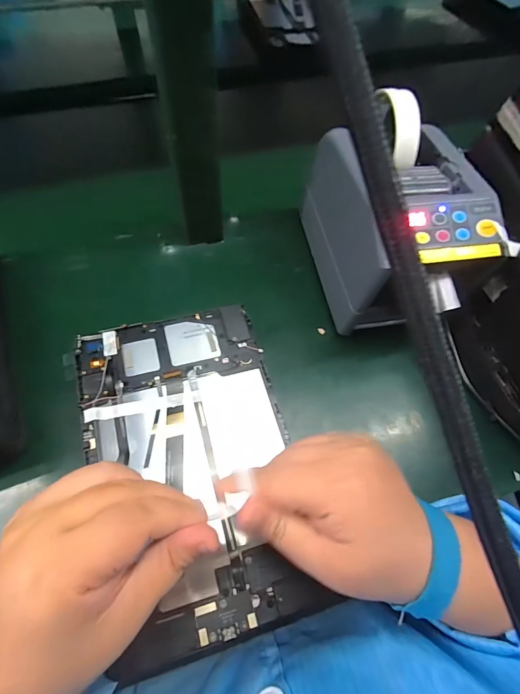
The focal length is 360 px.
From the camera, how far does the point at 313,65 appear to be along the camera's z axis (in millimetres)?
1091

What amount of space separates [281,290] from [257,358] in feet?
0.43

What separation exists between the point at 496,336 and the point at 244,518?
31.3 centimetres

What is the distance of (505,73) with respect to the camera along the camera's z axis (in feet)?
3.06

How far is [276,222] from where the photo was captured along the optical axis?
1.490ft

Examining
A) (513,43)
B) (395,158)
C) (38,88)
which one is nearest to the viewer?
(395,158)

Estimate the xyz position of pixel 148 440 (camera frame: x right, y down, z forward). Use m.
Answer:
(-0.083, 0.071, 0.267)

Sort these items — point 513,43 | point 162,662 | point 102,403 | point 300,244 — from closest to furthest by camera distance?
point 162,662 → point 102,403 → point 300,244 → point 513,43

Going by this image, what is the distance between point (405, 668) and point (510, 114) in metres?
0.41

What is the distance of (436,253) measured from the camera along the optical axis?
0.28 m

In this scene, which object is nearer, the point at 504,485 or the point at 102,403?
the point at 102,403

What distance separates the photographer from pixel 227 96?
1.14 metres

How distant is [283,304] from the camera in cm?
40.5

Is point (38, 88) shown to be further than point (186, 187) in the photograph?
Yes

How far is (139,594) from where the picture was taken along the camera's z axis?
0.15 m

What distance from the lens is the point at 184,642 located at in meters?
0.20

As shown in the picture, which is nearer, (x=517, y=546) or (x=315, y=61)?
(x=517, y=546)

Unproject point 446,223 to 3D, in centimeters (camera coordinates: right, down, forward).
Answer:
(14.2, -9.3, 28.5)

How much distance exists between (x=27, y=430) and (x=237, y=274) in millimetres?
257

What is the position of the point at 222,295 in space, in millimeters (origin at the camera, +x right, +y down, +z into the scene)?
(-41, -54, 403)

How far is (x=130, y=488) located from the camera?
161 mm

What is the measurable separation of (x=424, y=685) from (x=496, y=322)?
11.78 inches

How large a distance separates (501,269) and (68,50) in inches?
52.16
